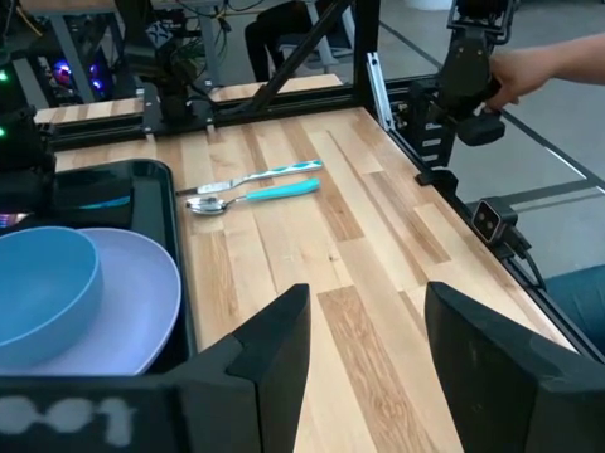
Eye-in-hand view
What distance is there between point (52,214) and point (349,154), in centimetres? The actual distance between point (52,214) and point (349,154) is close to 45.4cm.
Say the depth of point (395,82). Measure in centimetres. From the viewpoint of this photo, point (395,82) is 87.0cm away.
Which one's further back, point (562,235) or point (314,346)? Of point (562,235) and point (314,346), the more remote from the camera is point (562,235).
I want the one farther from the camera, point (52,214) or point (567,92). Looking at point (52,214) and point (567,92), the one further back is point (567,92).
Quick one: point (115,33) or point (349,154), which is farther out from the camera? Comparing how far point (349,154) and point (115,33) are from the camera, the farther is point (115,33).
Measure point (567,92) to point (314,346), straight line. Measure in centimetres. Point (567,92) and point (314,346) are 325.1cm apart.
